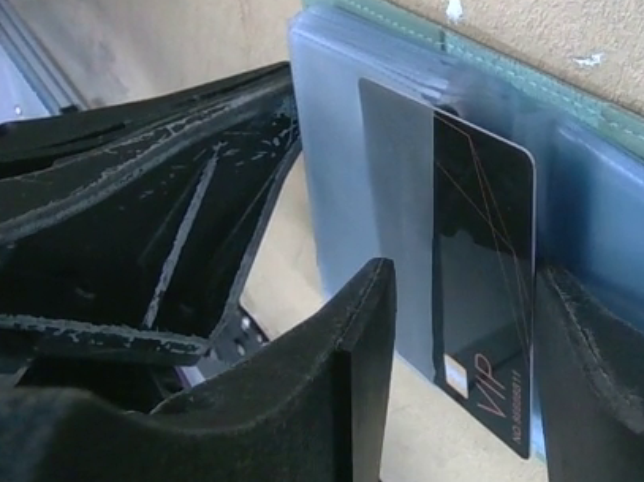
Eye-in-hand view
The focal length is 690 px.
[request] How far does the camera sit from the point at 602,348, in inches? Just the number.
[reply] 3.4
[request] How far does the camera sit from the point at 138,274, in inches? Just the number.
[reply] 7.6
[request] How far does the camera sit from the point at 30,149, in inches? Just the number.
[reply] 7.1
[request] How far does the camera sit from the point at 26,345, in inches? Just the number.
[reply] 6.8
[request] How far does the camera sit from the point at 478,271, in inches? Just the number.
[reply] 5.8
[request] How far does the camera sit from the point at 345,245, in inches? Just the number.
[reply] 7.7
